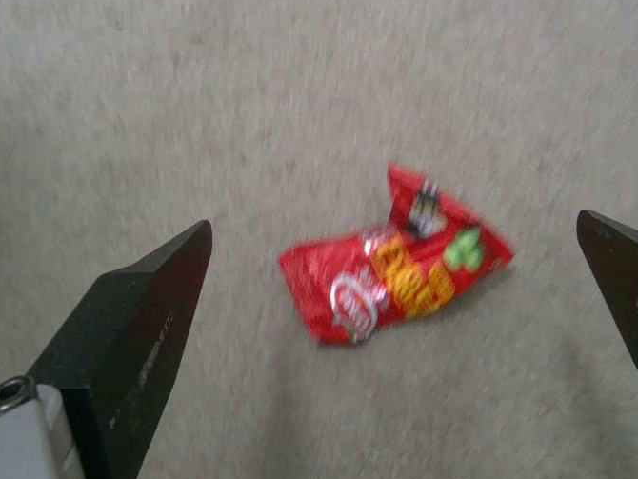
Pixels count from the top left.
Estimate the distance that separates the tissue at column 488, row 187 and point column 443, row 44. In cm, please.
not in the image
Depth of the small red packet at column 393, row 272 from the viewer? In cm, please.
16.0
